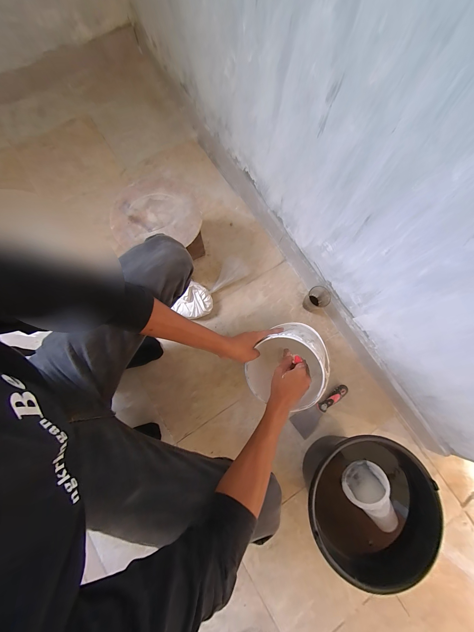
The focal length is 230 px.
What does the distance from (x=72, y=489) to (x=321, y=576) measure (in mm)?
704

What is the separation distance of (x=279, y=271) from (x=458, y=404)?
0.557 meters

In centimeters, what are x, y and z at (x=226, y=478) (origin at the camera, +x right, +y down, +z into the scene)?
(-1.8, 27.3, 39.0)

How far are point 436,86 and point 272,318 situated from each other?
22.17 inches

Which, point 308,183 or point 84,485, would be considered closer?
point 84,485

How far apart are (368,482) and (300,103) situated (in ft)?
2.669

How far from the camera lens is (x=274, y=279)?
2.533ft

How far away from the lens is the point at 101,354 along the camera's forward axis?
17.27 inches

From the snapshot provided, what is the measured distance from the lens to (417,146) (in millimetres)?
333

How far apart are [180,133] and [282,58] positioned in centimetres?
57.8

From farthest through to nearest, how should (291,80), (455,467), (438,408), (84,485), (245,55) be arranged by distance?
(455,467), (438,408), (245,55), (291,80), (84,485)

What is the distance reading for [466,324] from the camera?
40.8cm

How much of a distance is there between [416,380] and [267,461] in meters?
0.457

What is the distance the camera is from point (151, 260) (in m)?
0.415

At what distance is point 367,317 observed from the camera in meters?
0.621

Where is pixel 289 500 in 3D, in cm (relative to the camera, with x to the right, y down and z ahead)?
(14.5, 51.1, 64.0)

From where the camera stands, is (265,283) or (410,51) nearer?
(410,51)

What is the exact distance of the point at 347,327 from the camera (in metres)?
0.746

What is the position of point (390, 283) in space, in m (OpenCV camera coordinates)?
(0.332, -0.071, 0.503)

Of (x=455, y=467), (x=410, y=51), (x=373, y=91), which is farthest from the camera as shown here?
(x=455, y=467)

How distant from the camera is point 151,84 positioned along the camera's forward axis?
90.9 cm

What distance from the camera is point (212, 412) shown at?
2.263 feet

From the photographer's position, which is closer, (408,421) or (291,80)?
(291,80)
